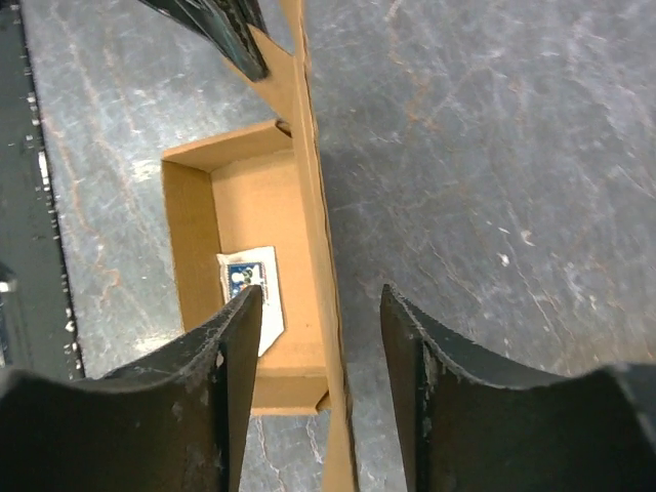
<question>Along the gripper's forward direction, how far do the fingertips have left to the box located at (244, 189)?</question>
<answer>14.6cm</answer>
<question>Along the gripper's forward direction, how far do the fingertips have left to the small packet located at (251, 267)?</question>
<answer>10.1cm</answer>
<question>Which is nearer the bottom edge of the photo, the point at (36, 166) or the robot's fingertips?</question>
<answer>the robot's fingertips</answer>
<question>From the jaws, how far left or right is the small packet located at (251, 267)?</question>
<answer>left 5.3cm</answer>
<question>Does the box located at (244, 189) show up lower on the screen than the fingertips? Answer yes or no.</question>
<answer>no</answer>
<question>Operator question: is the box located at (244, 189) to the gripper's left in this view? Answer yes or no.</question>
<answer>yes</answer>
